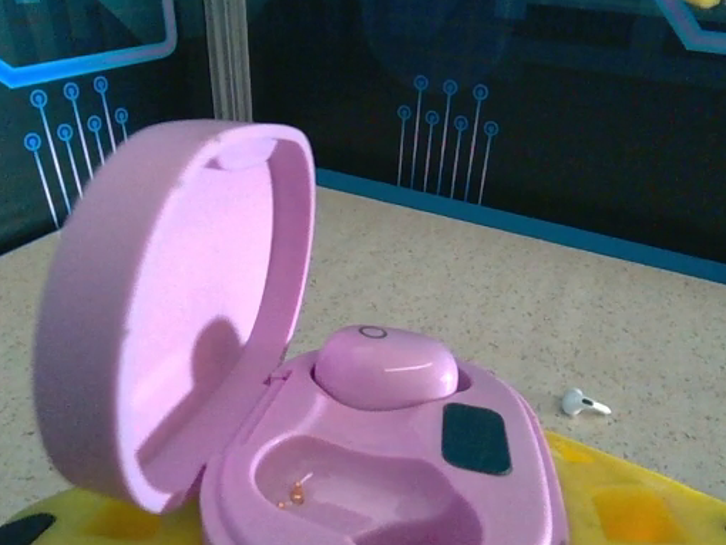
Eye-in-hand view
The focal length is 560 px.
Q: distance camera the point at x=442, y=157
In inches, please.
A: 26.7
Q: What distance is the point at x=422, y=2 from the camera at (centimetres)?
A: 60.4
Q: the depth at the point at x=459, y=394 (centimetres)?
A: 8.0
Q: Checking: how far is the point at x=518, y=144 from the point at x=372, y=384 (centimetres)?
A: 59.8
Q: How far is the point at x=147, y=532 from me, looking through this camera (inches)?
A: 2.6
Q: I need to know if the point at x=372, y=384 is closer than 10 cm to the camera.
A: Yes.
